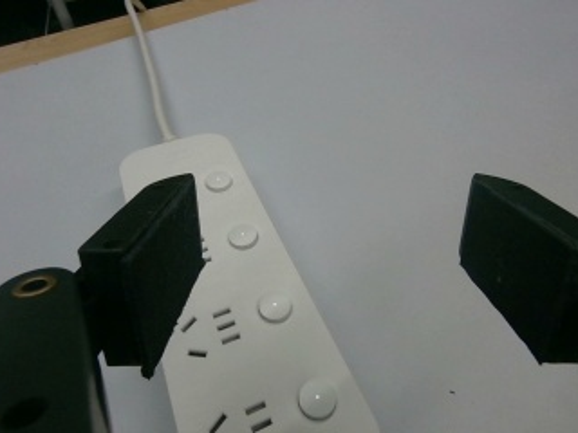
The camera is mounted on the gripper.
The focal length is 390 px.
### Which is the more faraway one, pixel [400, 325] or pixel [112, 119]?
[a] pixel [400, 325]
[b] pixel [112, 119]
[b]

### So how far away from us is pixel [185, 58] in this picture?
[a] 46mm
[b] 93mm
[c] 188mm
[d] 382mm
[d]

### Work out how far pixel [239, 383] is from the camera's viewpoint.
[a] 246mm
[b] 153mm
[b]

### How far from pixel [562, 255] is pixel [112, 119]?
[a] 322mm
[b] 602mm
[a]

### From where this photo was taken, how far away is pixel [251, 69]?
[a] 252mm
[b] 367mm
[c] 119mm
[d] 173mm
[b]

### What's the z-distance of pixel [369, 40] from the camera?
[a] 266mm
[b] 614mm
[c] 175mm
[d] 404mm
[d]

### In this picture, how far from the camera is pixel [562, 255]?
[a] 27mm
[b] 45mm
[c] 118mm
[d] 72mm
[d]

